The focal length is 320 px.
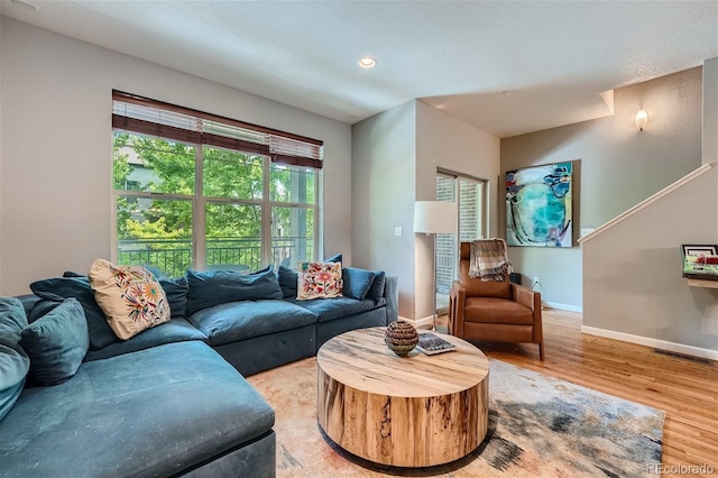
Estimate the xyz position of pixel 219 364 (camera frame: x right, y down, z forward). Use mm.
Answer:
(-752, 674, 1702)

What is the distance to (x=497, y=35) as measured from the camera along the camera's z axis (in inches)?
98.3

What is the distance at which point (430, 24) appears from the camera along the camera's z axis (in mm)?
2365

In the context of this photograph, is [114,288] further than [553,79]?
No

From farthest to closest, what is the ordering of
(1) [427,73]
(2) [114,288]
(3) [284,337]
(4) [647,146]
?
(4) [647,146], (1) [427,73], (3) [284,337], (2) [114,288]

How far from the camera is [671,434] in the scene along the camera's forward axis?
68.6 inches

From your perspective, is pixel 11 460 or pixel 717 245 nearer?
pixel 11 460

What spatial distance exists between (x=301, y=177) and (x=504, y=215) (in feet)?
11.0

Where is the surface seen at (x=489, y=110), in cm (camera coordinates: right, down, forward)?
(168, -165, 407)

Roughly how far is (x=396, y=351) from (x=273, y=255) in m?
2.45

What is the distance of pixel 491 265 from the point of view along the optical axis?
130 inches

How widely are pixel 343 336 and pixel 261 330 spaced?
27.6 inches

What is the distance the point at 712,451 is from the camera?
161 centimetres

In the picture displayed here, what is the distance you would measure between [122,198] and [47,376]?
1951 millimetres

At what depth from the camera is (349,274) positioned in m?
3.41

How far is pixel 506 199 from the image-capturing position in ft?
16.8

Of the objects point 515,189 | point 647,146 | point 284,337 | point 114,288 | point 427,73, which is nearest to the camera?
point 114,288

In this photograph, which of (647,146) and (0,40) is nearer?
(0,40)

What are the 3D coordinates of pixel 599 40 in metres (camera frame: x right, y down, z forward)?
(1.97, -1.62, 2.58)

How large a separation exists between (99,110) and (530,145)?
5381 millimetres

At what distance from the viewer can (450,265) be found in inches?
181

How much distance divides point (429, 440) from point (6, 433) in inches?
61.3

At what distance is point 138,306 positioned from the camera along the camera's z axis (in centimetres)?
215
